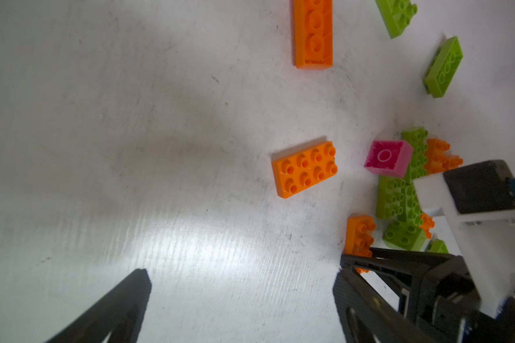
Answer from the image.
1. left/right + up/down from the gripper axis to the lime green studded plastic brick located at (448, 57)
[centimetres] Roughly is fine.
Aligning the claw with the lime green studded plastic brick located at (448, 57) in the gripper frame takes 26 centimetres to the right and 10 centimetres up.
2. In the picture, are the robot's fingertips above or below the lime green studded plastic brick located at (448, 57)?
The robot's fingertips appear below the lime green studded plastic brick located at (448, 57) in the picture.
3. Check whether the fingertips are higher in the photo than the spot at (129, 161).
No.
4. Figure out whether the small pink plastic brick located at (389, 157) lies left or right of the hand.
The small pink plastic brick located at (389, 157) lies to the gripper's right.
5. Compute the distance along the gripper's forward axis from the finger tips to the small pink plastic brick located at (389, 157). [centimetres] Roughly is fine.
The approach-axis offset between the TCP and the small pink plastic brick located at (389, 157) is 12 centimetres.
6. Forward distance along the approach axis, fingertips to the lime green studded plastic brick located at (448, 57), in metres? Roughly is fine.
Counting only the direction the gripper points, the lime green studded plastic brick located at (448, 57) is ahead of the jaw tips by 0.21 metres.
